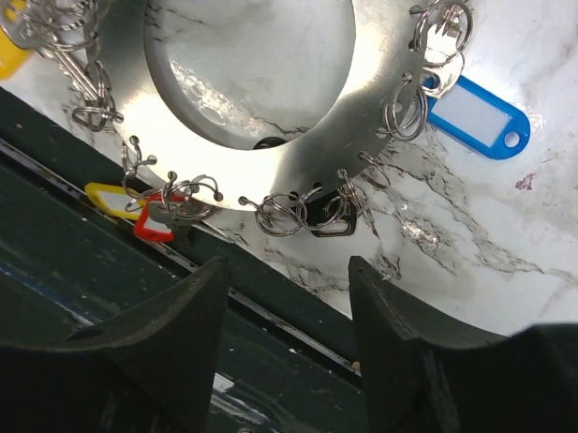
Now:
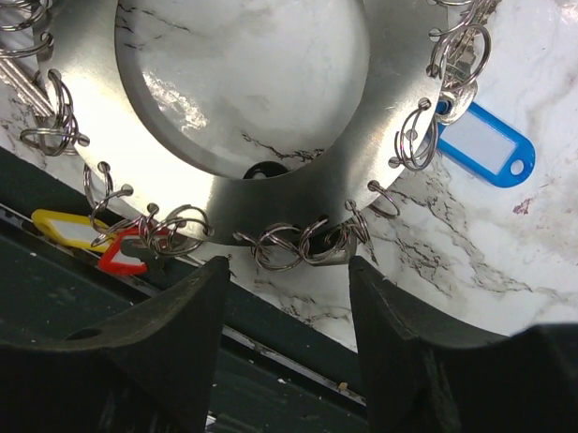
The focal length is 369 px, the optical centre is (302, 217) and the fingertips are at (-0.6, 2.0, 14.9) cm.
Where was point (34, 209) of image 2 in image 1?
[87, 182]
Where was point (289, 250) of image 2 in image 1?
[288, 216]
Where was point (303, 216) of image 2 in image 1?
[300, 183]
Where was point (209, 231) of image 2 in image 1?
[218, 197]
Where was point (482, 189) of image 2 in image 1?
[480, 163]
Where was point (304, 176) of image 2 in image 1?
[300, 146]
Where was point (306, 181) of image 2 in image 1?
[302, 151]
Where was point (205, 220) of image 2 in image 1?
[215, 187]
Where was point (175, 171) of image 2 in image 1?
[192, 145]
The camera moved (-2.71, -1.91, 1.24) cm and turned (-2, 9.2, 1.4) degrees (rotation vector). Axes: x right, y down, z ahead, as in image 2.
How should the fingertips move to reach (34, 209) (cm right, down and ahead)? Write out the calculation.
Match in image 1: (87, 182)
Lens distortion: small
With the camera's turn undone = (87, 182) rotated by (2, -9.2, -1.4) degrees = (-4, 171)
Shift in x = -4 - 34 = -38 px
Pixels from centre = -4 - 302 = -306 px
Depth = (focal length * move right - pixels from centre * move ahead) / shift = (369 * (-2.71) - (-306) * 1.24) / (-38) = (-999.99 - (-379.44)) / (-38) = -620.55 / (-38) = 16.3 cm
Right of the camera ~ -12.0 cm
Down from the camera ~ -0.4 cm
Offset = (right, down, depth) - fingertips = (-12.0, -0.4, 16.3) - (-0.6, 2.0, 14.9) = (-11.4, -2.4, 1.4) cm
Between the fingers? no
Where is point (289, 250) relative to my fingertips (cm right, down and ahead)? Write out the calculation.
Match in image 1: (288, 216)
Lens distortion: small
With the camera's turn undone = (288, 216) rotated by (2, -9.2, -1.4) degrees = (228, 204)
Shift in x = 228 - 289 = -61 px
Pixels from centre = 228 - 302 = -74 px
Depth = (focal length * move right - pixels from centre * move ahead) / shift = (369 * (-2.71) - (-74) * 1.24) / (-61) = (-999.99 - (-91.76)) / (-61) = -908.23 / (-61) = 14.9 cm
Right of the camera = (x - centre x) * depth / focal length = (289 - 302) * 14.9 / 369 = -0.5 cm
Down from the camera = (y - centre y) * depth / focal length = (250 - 217) * 14.9 / 369 = 1.3 cm
Offset = (right, down, depth) - fingertips = (-0.5, 1.3, 14.9) - (-0.6, 2.0, 14.9) = (0.1, -0.7, 0.0) cm
Between the fingers? yes
